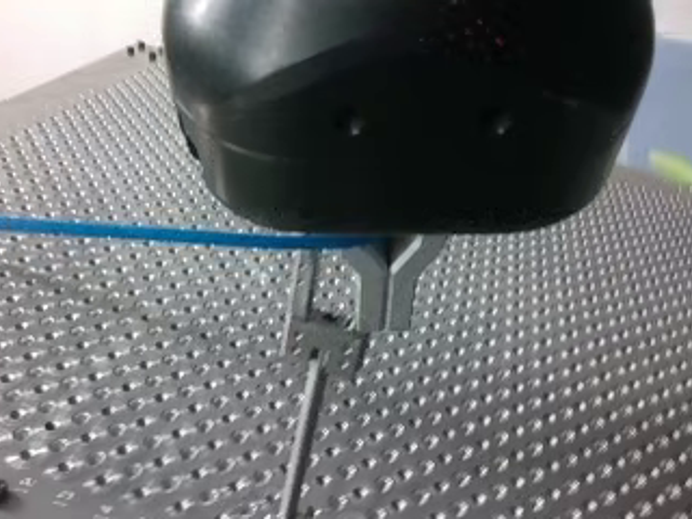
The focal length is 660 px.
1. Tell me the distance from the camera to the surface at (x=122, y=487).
approximately 30.9 cm
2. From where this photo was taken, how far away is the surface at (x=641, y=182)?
approximately 79.2 cm
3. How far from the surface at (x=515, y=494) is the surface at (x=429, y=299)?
approximately 17.7 cm
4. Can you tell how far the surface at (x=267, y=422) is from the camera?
approximately 36.1 cm
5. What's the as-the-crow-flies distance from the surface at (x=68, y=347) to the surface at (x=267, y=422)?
approximately 12.7 cm
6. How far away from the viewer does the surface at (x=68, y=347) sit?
approximately 38.2 cm
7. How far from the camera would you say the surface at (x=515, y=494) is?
approximately 35.2 cm
